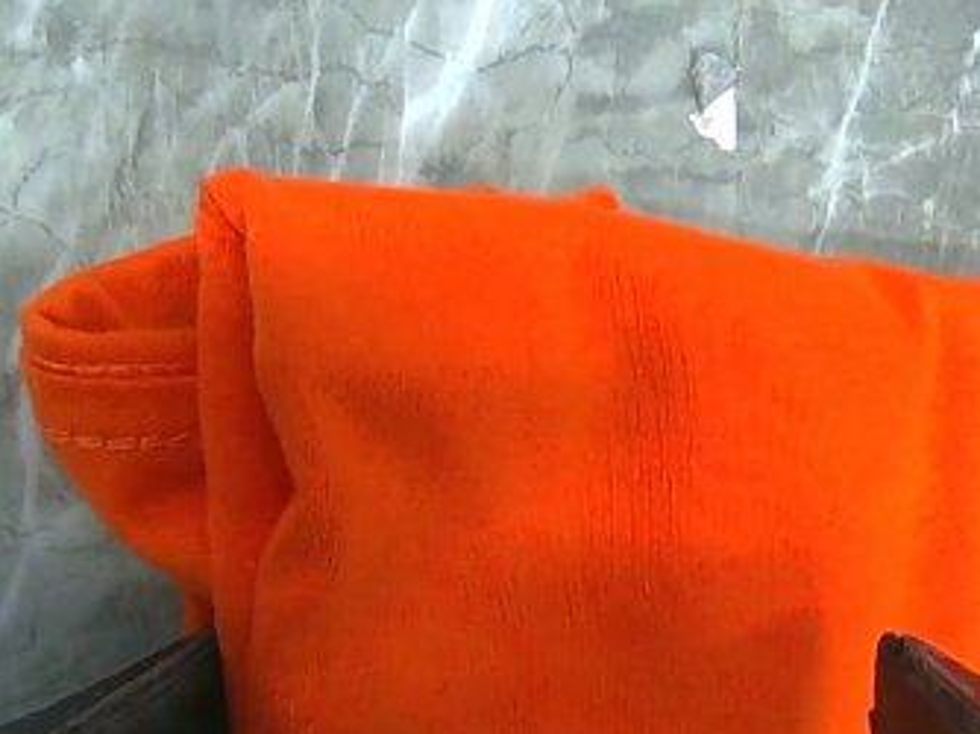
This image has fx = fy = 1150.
**Question:** Is the gripper pointing at the orange cloth located at [553, 503] tightly enough, meaning within 2.7 centimeters? Answer yes or no.
**Answer:** Yes.

